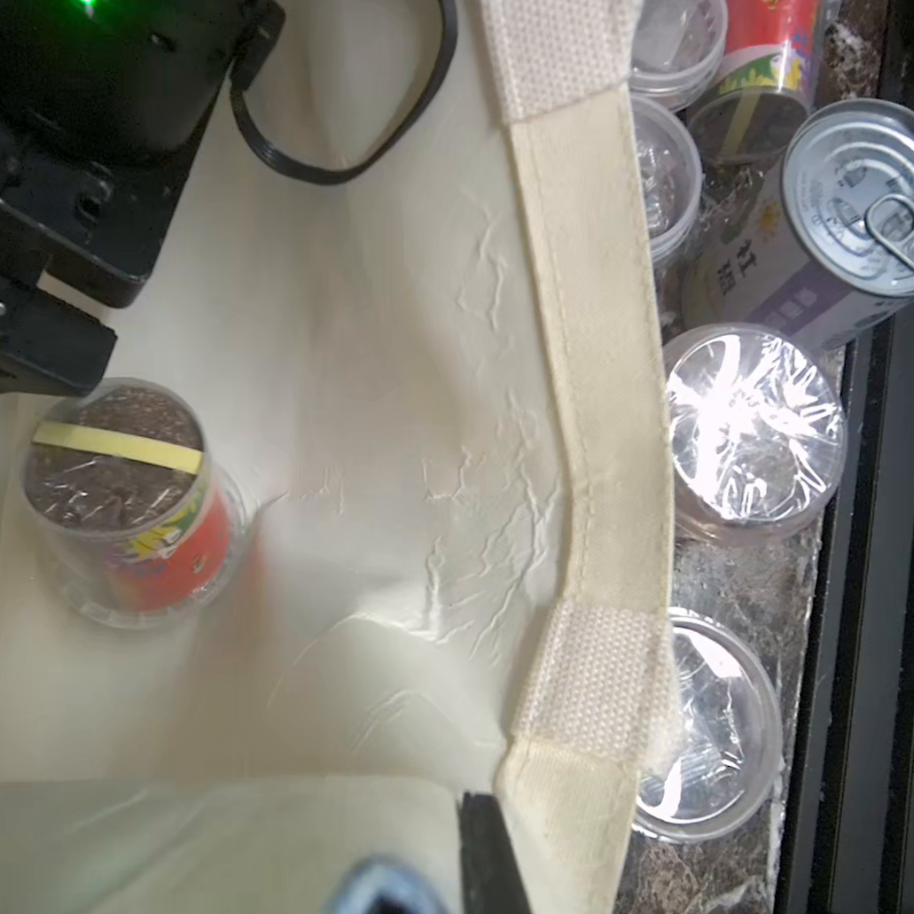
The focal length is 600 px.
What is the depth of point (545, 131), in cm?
14.0
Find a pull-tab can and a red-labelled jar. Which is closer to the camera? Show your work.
Pull-tab can: at (852, 238), depth ≈ 21.5 cm
Red-labelled jar: at (131, 496), depth ≈ 18.7 cm
Comparison: 18.7 < 21.5
Closer to the camera: red-labelled jar
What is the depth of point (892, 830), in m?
0.25
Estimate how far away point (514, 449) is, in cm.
16.9
